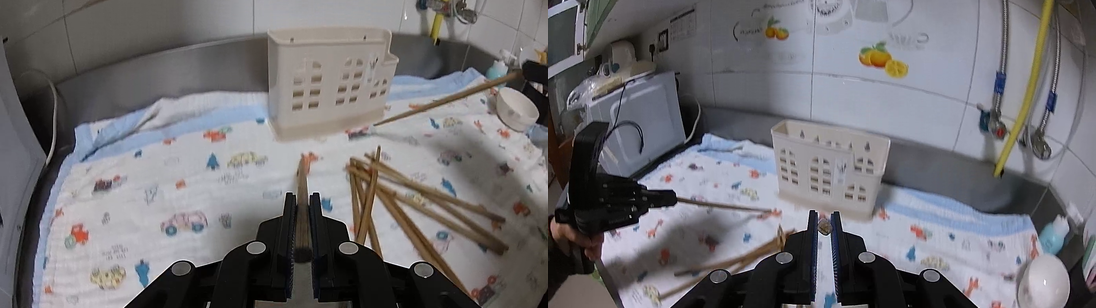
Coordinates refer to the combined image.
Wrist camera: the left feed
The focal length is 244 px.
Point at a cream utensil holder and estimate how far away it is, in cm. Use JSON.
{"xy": [329, 81], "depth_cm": 30.2}
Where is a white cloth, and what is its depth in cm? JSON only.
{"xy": [143, 183], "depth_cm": 25.3}
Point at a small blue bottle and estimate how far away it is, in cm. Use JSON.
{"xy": [498, 69], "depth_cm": 47.5}
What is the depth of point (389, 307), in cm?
5.2
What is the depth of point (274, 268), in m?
0.074
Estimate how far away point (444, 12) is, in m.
0.411
